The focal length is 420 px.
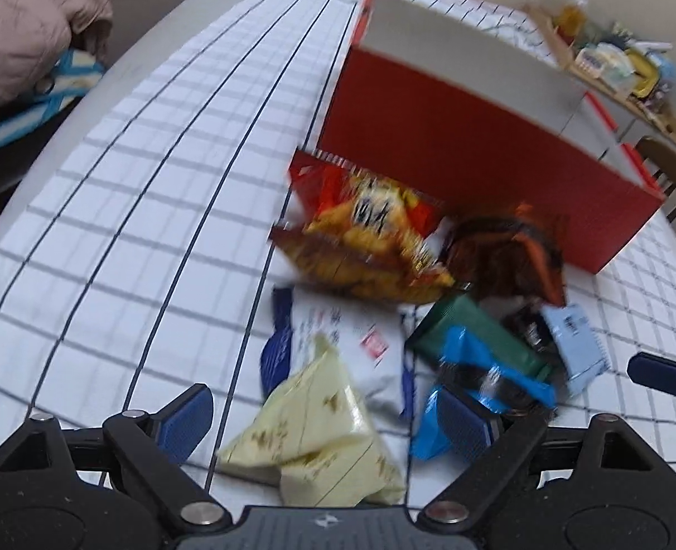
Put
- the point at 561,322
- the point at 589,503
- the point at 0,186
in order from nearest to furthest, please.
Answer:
the point at 589,503 → the point at 561,322 → the point at 0,186

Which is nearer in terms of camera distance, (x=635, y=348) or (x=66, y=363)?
(x=66, y=363)

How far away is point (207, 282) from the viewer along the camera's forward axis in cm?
22.3

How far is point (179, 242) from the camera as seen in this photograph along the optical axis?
0.766 feet

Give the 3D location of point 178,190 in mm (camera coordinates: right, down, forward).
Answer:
(-105, -57, 258)

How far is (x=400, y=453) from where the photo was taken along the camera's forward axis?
19.4 cm

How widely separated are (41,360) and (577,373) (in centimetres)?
30.5

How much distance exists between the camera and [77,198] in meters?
0.23

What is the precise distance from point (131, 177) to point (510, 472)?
10.72 inches

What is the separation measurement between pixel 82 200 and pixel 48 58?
0.68 m

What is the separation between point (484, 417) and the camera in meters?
0.10

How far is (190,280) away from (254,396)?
2.94 inches

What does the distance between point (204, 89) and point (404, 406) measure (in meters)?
0.31

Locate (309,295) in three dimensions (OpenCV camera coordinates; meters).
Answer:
(-0.015, 0.011, 0.221)

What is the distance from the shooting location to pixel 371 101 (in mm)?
251

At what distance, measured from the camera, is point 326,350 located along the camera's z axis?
0.571 feet

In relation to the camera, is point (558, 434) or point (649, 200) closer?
point (558, 434)

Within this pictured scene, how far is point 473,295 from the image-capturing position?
10.05 inches

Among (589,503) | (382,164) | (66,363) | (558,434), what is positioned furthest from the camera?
(382,164)

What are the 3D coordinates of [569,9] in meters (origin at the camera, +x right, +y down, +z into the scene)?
(0.602, -0.690, 0.796)

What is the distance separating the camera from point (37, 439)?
0.07m

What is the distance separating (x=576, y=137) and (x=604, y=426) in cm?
42.8
